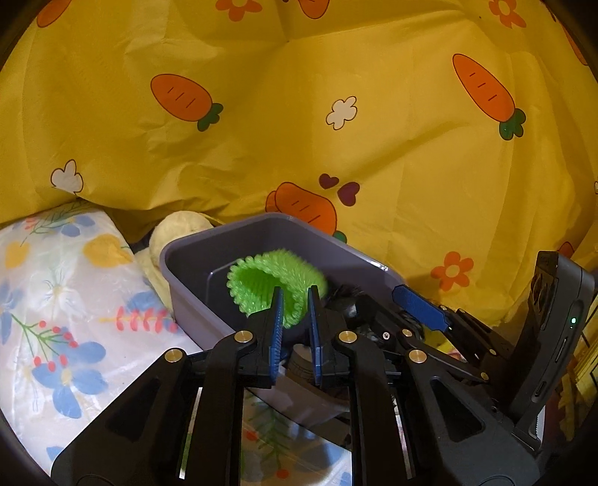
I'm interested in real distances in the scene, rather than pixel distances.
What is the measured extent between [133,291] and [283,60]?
1.610 ft

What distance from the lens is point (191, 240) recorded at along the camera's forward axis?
0.225m

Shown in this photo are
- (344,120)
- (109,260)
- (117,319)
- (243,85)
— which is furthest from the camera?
(243,85)

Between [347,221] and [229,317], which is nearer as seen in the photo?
[229,317]

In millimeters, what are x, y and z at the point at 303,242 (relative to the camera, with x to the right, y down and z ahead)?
(12, 6, 356)

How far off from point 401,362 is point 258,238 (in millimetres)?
296

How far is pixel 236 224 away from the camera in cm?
28.7

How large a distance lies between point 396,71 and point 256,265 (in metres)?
0.388

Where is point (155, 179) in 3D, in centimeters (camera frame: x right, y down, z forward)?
(-27.8, -11.7, 37.8)

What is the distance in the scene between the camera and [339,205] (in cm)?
44.1

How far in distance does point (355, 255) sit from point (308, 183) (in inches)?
6.65

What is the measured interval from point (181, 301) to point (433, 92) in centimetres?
44.6

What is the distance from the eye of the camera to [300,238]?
356 mm

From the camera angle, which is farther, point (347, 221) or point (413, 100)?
point (347, 221)

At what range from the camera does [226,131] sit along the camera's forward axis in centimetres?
43.6

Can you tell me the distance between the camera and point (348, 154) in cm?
37.0

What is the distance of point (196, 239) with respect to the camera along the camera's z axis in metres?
0.230

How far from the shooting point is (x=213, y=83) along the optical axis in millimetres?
341

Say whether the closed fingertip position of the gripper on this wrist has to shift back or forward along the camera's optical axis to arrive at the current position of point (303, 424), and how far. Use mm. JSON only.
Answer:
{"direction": "forward", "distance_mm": 24}

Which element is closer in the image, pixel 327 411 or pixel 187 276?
pixel 327 411

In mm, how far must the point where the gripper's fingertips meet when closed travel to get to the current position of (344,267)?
217

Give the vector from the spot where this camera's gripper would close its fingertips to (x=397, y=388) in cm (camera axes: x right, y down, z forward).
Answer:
(3.4, 1.5, -7.3)

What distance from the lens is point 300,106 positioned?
0.392 m

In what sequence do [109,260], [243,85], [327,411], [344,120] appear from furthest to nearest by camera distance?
[243,85], [344,120], [109,260], [327,411]

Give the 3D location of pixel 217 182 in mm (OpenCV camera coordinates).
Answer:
(-182, -129, 493)

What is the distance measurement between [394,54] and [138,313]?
52.8 centimetres

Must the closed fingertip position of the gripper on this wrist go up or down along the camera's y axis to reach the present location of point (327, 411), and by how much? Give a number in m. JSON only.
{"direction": "down", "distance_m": 0.090}
